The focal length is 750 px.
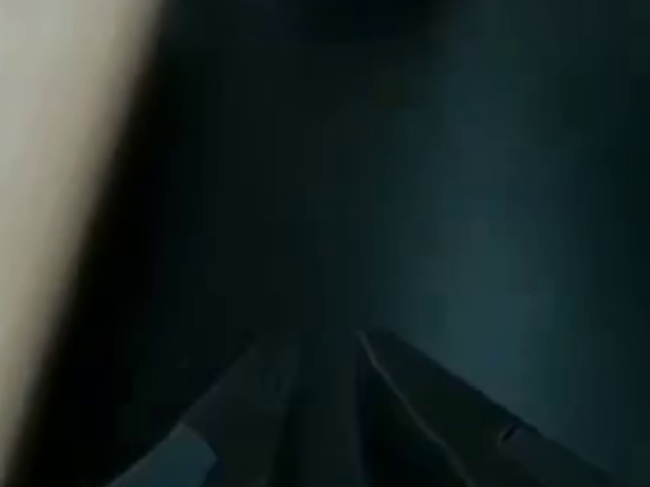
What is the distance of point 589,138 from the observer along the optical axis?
0.813 ft

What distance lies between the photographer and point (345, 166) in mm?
249

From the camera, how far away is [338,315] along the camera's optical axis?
8.92 inches

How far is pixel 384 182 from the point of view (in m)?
0.245

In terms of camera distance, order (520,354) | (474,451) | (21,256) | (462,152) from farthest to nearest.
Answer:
(462,152)
(520,354)
(21,256)
(474,451)

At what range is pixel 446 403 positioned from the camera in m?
0.081

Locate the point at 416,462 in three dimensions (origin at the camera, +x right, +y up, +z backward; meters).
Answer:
(0.010, -0.023, -0.079)

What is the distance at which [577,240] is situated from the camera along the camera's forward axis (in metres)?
0.233

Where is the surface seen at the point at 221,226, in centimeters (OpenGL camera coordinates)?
(-3.4, 0.6, -24.2)

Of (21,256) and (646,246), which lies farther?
(646,246)

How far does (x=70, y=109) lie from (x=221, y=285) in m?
0.070

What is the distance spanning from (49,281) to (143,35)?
8.6 centimetres

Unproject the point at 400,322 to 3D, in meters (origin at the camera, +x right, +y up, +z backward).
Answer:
(0.022, -0.024, -0.225)

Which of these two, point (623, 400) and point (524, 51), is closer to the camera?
point (623, 400)

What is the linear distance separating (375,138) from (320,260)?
1.88 inches

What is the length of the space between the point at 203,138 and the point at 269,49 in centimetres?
4.4

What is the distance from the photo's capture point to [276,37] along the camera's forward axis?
274 millimetres

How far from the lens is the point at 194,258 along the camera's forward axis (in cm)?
23.8

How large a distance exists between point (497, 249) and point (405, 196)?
0.033 metres

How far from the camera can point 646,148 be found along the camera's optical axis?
24.5 cm

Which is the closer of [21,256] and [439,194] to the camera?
[21,256]

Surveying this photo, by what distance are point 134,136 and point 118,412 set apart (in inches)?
3.84

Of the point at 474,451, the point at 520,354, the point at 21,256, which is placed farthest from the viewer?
the point at 520,354
